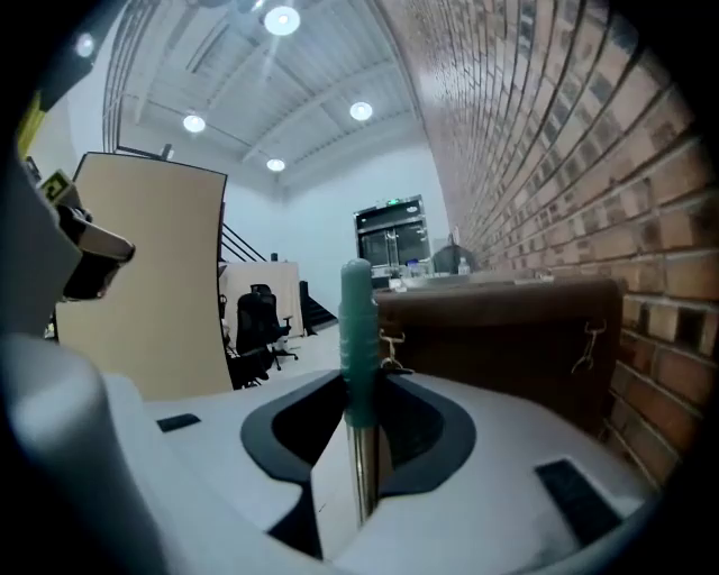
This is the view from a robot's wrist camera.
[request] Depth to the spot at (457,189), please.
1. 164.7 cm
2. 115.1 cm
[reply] 1. 164.7 cm
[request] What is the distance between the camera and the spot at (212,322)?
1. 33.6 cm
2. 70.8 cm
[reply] 2. 70.8 cm
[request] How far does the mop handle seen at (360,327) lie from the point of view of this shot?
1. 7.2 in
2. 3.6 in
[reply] 2. 3.6 in
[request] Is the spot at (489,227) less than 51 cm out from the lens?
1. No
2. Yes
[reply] 1. No
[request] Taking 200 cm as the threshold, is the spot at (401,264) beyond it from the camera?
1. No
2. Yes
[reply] 2. Yes
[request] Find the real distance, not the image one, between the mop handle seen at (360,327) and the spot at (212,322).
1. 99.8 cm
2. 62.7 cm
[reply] 1. 99.8 cm
